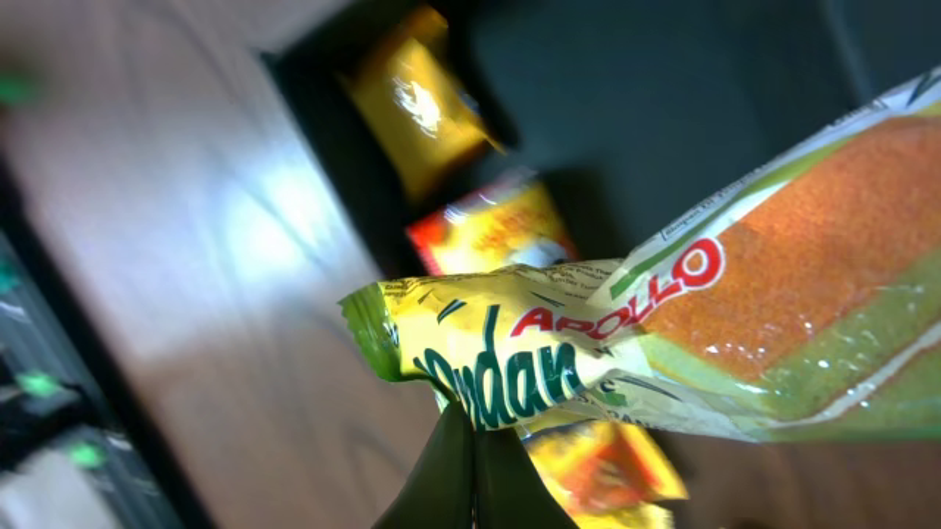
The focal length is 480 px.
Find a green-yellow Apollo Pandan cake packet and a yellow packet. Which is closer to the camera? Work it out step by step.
Green-yellow Apollo Pandan cake packet: at (753, 335), depth ~ 6.6 cm
Yellow packet: at (416, 105), depth ~ 23.0 cm
Compare the depths: 6.6 < 23.0
Closer to the camera: green-yellow Apollo Pandan cake packet
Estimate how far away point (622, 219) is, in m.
0.25
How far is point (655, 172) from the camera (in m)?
0.24
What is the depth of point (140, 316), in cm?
34.0
